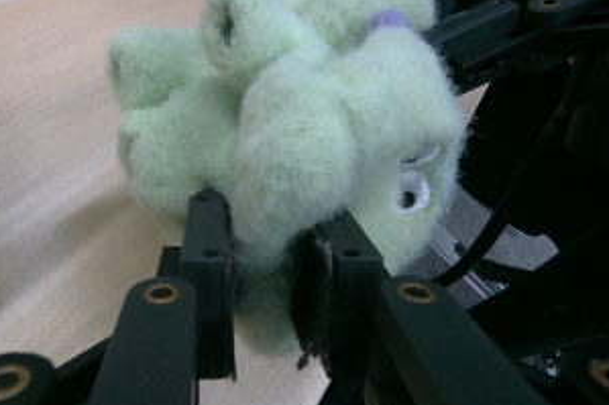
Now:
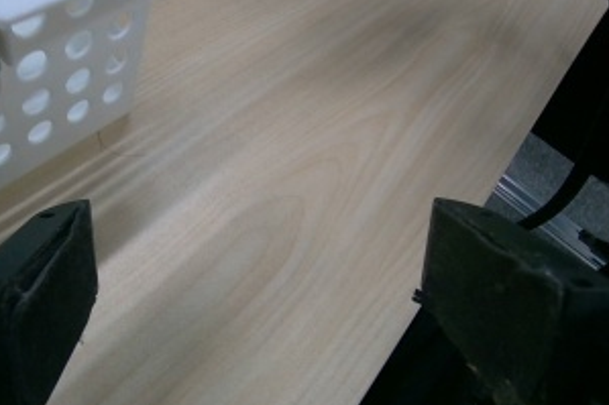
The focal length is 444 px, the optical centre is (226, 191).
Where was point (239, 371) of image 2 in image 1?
out of view
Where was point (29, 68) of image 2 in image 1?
out of view
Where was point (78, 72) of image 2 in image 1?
out of view
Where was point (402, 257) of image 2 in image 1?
[291, 357]
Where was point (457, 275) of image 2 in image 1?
on the gripper
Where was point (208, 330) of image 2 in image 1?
out of view
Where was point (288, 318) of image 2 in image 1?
out of view
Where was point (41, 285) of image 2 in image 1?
on the gripper
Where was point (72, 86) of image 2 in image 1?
out of view
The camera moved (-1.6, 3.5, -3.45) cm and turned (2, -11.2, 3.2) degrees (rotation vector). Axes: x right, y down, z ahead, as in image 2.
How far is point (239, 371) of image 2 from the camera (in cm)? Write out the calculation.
Same point in image 1: out of view, so can't triangulate
Depth: about 14.2 cm
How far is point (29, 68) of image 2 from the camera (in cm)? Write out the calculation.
Same point in image 1: out of view, so can't triangulate
Depth: about 12.0 cm
